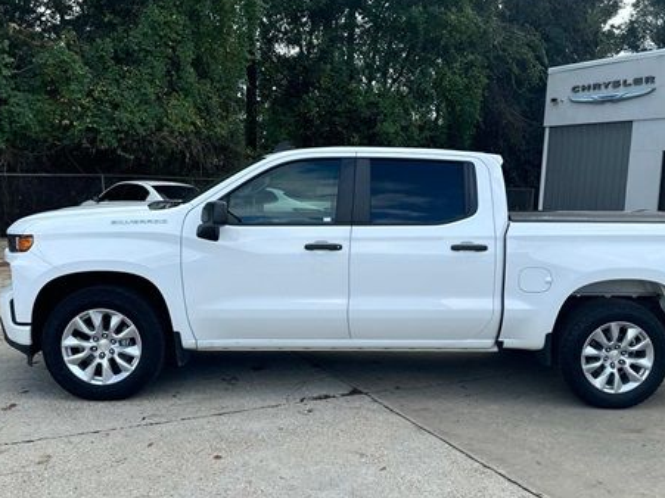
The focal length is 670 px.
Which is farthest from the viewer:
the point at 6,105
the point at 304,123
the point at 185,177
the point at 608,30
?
the point at 608,30

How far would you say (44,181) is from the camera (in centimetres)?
1731

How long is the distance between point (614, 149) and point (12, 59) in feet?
59.9

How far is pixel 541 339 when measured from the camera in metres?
5.08

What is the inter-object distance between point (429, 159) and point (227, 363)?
2614 mm

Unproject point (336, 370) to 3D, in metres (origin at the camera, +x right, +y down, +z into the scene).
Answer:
(0.04, 1.09, 5.97)

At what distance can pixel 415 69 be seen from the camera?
23322 mm

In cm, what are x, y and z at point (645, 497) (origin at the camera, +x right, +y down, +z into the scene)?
(175, 139, 363)

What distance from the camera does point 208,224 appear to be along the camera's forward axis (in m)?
4.93

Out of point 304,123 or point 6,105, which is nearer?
point 6,105

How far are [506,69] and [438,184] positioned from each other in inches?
858

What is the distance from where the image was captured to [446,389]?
18.1 ft

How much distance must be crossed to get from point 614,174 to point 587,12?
930 centimetres

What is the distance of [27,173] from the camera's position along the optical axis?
17146mm

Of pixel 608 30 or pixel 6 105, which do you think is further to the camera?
pixel 608 30

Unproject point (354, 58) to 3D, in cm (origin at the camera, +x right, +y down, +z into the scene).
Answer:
(78, -663, 2333)

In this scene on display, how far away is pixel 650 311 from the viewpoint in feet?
17.2

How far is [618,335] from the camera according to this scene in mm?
5047

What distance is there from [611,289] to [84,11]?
16.3 meters

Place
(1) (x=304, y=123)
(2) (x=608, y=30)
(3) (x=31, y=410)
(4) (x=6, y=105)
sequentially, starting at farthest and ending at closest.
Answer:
1. (2) (x=608, y=30)
2. (1) (x=304, y=123)
3. (4) (x=6, y=105)
4. (3) (x=31, y=410)

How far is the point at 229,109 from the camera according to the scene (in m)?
19.0

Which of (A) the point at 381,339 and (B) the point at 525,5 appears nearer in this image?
(A) the point at 381,339

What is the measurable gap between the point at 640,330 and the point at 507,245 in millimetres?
1228
